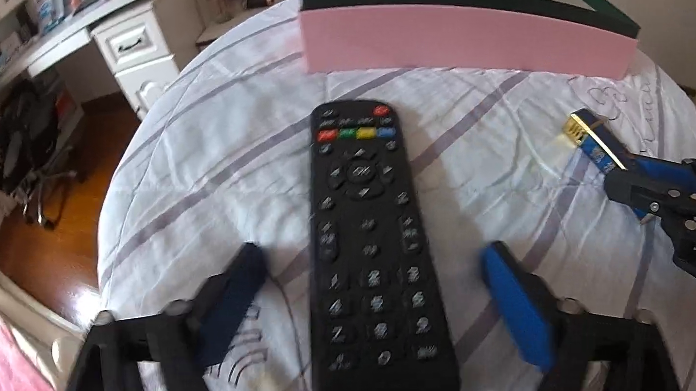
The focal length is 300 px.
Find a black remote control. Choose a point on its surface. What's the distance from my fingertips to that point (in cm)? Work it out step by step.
Where the fingertips would meet: pixel (370, 241), depth: about 13.1 cm
Black remote control: pixel (384, 370), depth: about 7.0 cm
Forward = object depth - fingertip depth = 7.0 - 13.1 = -6.1 cm
Right of the fingertips: about 0.4 cm
Down from the fingertips: about 2.4 cm
Distance = sqrt(forward^2 + right^2 + down^2) = sqrt((-6.1)^2 + 0.4^2 + 2.4^2) = 6.6 cm
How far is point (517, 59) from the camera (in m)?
0.187
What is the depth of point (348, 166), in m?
0.122
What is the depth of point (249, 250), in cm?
9.7
